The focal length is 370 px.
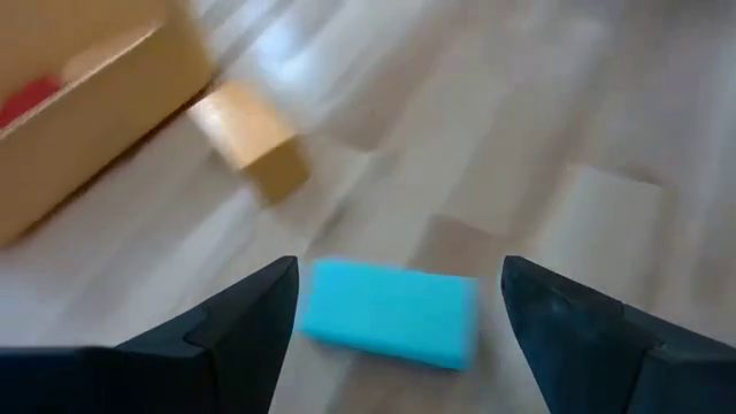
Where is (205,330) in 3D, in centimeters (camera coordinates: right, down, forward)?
(-2.8, 2.1, 6.3)

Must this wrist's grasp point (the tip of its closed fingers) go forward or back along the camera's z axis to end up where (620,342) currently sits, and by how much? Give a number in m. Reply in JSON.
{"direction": "back", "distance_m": 0.046}

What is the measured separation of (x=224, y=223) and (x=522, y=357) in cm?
14.5

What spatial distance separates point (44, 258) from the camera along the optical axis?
0.20 m

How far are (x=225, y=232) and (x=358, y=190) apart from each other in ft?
0.22

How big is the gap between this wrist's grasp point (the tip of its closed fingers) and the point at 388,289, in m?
0.03

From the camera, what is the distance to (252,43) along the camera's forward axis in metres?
0.27

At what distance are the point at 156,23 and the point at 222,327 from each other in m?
0.20

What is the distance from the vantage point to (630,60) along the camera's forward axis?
19.0 centimetres

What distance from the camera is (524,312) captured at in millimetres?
94

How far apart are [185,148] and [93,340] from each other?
0.11 metres

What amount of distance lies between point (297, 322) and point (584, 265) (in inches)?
4.51

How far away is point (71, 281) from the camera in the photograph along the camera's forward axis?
0.606 ft

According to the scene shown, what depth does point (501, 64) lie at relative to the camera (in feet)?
0.68

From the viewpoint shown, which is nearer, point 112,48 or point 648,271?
point 648,271

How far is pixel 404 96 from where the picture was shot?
0.21 metres

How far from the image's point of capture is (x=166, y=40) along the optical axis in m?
0.21

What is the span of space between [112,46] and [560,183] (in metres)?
0.32

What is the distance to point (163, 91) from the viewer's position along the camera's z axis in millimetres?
221

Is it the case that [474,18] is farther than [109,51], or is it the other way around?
[109,51]

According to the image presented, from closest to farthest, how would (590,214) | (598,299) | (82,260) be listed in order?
(598,299) → (590,214) → (82,260)

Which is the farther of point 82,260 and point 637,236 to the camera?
point 82,260

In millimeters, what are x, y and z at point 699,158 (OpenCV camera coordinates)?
(139, -22, 155)

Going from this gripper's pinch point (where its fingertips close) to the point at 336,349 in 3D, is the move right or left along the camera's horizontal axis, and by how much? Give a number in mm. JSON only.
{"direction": "left", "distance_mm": 23}

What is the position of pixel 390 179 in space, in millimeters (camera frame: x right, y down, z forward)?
(10, -15, 180)

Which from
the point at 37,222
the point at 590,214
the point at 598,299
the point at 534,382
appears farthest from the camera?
the point at 37,222

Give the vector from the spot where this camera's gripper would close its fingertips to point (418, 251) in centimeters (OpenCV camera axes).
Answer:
(1.0, -0.2, 4.8)
